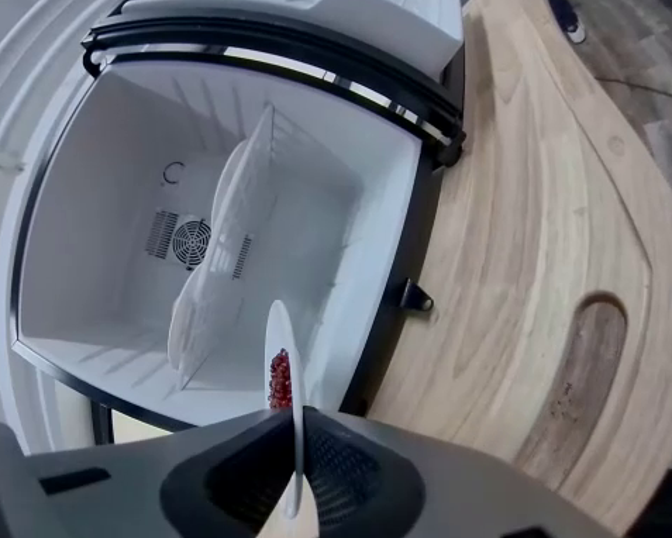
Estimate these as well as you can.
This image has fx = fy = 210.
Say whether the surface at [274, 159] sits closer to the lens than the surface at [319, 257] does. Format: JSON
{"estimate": true}
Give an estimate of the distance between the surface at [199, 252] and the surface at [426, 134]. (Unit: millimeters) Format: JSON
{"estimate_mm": 388}
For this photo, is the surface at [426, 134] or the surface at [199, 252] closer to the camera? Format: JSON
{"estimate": "surface at [426, 134]"}
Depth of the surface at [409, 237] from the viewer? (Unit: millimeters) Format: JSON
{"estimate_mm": 225}
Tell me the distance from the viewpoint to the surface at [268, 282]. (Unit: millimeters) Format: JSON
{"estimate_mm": 378}
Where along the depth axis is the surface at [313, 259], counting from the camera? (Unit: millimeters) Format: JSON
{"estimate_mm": 402}
